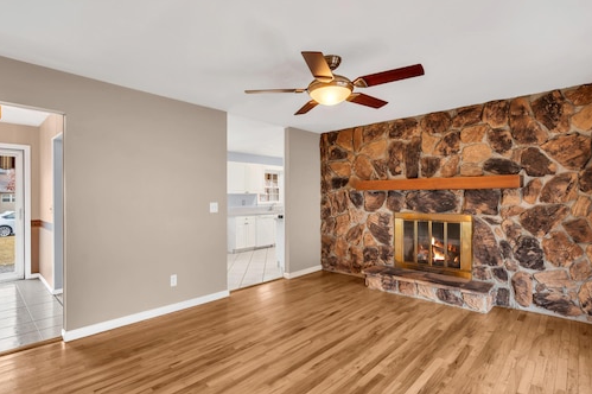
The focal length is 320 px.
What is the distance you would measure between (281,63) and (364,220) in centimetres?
311

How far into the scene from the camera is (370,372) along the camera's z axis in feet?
7.98

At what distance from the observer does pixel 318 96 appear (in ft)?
8.66

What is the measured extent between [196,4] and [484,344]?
3.50m

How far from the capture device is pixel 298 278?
5.16 meters

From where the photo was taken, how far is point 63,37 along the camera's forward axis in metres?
2.25

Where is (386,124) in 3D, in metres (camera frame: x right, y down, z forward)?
(1.32, -1.08, 4.95)

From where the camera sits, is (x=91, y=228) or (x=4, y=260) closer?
(x=91, y=228)

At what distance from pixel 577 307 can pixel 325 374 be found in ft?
9.64

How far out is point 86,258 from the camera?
9.72 feet

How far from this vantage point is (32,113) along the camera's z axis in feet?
13.8

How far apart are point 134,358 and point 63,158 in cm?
191

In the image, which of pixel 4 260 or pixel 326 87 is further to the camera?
pixel 4 260

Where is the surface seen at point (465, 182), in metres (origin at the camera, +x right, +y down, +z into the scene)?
(2.03, -0.17, 4.08)

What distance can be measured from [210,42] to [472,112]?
3.34m

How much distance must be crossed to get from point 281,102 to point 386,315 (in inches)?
105

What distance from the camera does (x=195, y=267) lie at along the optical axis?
152 inches

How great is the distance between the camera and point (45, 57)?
8.37 feet

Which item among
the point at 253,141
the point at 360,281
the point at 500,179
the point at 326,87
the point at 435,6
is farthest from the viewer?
the point at 253,141

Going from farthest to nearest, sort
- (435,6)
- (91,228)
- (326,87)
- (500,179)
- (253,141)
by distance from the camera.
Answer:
(253,141) > (500,179) > (91,228) > (326,87) > (435,6)

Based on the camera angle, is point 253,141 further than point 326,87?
Yes

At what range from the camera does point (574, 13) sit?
2.20 metres

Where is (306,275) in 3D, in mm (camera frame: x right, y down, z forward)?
(160, 1298, 5323)
